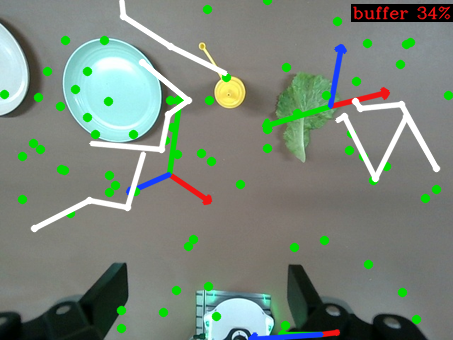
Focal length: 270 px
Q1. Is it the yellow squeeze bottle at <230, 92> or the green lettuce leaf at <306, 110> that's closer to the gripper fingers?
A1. The yellow squeeze bottle.

